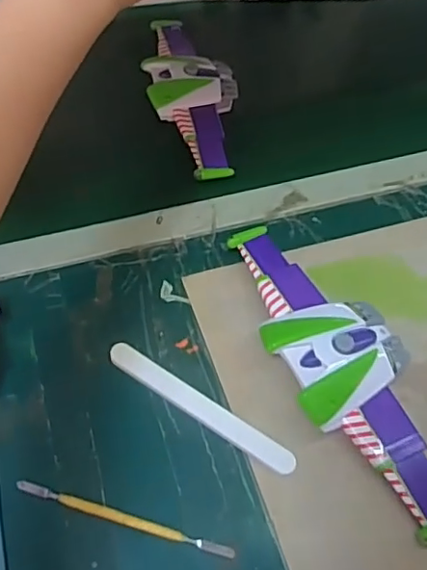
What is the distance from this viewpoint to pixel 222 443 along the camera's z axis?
1.516ft

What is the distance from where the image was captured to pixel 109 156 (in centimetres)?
60.8

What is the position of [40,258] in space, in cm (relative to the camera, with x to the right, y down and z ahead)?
(-17.3, -2.7, 54.0)

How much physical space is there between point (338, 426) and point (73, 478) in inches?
8.29

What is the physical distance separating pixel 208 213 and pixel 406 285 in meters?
0.203

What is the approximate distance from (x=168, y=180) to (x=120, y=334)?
0.216 metres

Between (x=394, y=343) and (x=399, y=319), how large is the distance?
0.053 metres

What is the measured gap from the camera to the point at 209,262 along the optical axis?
0.554 meters

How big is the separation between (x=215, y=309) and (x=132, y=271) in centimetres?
9.0

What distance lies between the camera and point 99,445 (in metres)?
0.452

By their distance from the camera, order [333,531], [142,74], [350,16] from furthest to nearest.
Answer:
[350,16] > [142,74] > [333,531]

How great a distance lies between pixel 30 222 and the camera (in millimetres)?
581

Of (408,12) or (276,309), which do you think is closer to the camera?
(276,309)

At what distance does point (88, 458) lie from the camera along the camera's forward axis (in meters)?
0.445

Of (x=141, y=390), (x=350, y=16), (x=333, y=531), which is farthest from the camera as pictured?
(x=350, y=16)

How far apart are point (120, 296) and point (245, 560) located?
241 mm

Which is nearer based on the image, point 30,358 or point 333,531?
point 333,531

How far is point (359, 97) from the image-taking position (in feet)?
4.007

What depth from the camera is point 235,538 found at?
42.8 cm

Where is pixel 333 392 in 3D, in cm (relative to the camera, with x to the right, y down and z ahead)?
(9.1, 8.3, 45.4)

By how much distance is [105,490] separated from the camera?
433 millimetres

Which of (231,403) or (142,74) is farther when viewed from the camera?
(142,74)

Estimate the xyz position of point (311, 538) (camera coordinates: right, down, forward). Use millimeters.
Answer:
(70, 185, 431)
